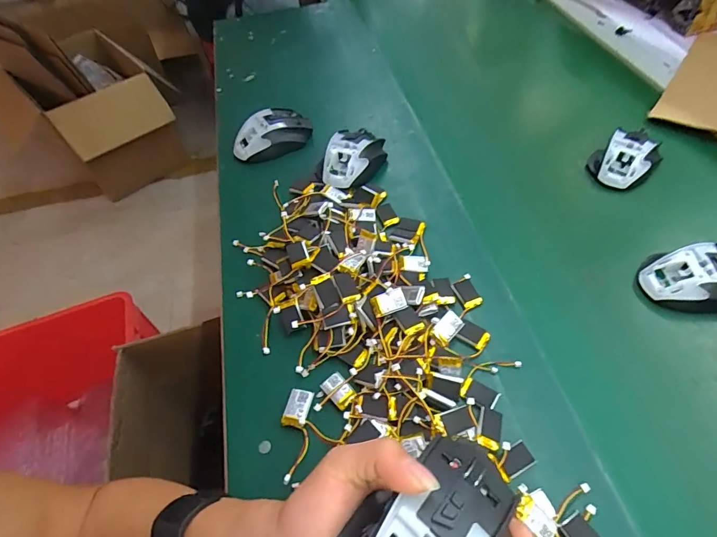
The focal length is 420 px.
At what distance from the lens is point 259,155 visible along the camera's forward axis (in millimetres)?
615

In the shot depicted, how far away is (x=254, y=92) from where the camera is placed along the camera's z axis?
0.892 m

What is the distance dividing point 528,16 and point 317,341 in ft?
3.291

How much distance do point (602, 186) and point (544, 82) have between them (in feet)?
2.013

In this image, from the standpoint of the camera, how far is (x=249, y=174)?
1.978 ft

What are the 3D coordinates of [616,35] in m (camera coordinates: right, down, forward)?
(0.489, -0.442, 0.759)

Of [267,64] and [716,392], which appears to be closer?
[716,392]

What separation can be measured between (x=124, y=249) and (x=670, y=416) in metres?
1.781

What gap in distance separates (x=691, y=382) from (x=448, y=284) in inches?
9.58

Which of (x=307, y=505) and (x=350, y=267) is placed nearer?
(x=307, y=505)

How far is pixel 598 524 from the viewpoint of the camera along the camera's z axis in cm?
30.0

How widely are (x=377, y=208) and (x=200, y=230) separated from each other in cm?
125.6

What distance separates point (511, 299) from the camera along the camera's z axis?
431 millimetres

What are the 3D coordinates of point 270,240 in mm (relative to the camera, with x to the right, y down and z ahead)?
(-99, -32, 491)

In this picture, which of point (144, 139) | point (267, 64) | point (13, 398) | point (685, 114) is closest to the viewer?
point (685, 114)

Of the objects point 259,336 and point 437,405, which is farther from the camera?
point 259,336

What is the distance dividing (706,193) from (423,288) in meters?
0.408

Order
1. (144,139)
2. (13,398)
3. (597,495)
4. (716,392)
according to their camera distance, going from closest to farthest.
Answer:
(597,495) < (716,392) < (13,398) < (144,139)

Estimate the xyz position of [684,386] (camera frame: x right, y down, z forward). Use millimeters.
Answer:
(303, 110, 368)

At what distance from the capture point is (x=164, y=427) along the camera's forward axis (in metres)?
0.973

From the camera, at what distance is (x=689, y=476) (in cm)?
33.6

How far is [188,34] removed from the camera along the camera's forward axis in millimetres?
2020

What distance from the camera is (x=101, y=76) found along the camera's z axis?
2008mm
